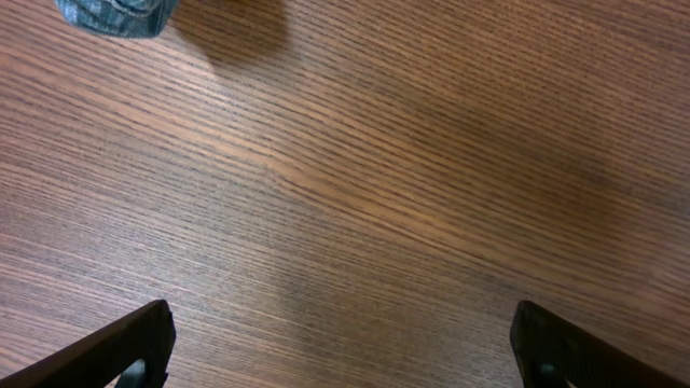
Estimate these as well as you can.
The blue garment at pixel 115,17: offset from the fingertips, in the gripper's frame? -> 53 millimeters to the left, 74 millimeters up and 21 millimeters forward
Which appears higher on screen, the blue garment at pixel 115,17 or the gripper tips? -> The blue garment at pixel 115,17
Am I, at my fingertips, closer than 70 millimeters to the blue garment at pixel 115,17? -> Nope
